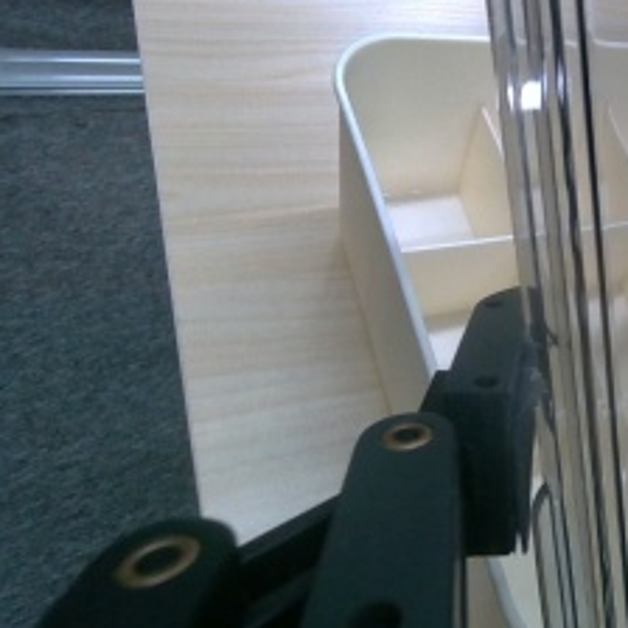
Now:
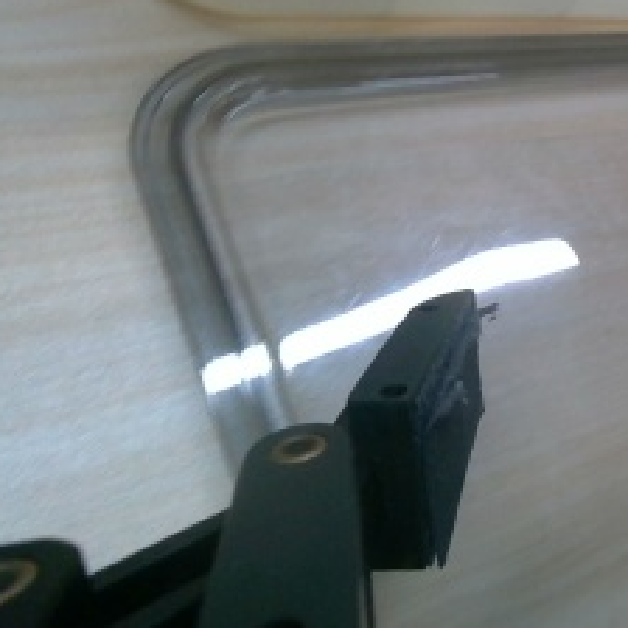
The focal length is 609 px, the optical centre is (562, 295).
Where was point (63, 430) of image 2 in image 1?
out of view
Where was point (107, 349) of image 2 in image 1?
out of view
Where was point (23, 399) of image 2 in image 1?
out of view
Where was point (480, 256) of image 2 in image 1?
out of view
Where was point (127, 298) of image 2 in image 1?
out of view
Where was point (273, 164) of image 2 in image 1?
out of view
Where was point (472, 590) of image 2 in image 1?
out of view
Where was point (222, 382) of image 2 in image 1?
out of view
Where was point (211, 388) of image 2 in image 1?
out of view
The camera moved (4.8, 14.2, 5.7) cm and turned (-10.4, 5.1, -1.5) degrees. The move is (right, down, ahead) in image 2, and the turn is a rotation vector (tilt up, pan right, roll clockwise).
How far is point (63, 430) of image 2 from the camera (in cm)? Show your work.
Same point in image 1: out of view, so can't triangulate
Depth by eye ~ 10.4 cm
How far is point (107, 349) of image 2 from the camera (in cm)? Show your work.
Same point in image 1: out of view, so can't triangulate
Depth by eye ~ 11.1 cm
